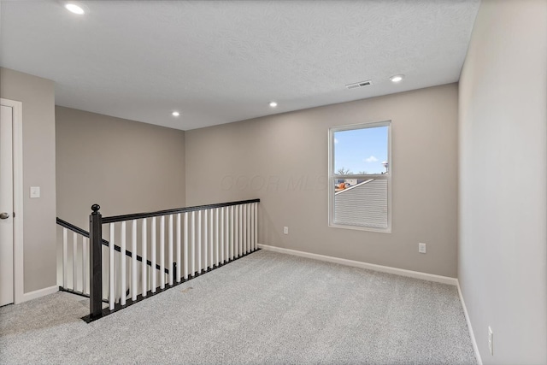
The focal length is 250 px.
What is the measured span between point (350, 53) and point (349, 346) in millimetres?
2469

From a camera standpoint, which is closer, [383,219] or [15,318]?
[15,318]

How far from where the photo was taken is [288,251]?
4.21 meters

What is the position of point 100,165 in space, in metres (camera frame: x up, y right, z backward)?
(0.30, -3.04, -4.32)

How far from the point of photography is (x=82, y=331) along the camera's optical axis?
203cm

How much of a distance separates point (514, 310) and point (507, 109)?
0.88 m

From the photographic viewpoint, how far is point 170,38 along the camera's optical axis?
6.61 feet

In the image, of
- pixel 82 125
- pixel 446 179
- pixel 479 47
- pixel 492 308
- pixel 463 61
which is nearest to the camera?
pixel 492 308

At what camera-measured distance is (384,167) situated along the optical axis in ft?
11.2

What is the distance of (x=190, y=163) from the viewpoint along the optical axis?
5.70 metres

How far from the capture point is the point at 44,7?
1655 millimetres

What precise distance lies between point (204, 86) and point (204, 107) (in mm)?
892

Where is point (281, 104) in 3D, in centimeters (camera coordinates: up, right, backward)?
(121, 13, -383)

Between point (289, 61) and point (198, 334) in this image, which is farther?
point (289, 61)

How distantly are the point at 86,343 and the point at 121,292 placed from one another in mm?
594

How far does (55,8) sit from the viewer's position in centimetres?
167

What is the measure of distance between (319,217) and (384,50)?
96.4 inches

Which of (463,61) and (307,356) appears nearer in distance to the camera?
(307,356)

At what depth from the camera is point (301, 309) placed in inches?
94.0

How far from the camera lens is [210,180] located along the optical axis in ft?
17.6

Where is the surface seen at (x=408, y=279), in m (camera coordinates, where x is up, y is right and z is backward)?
(-1.22, 1.70, -3.08)

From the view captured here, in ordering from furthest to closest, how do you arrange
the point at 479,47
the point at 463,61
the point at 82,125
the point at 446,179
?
the point at 82,125 > the point at 446,179 > the point at 463,61 > the point at 479,47

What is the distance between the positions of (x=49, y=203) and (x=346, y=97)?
3.90 m
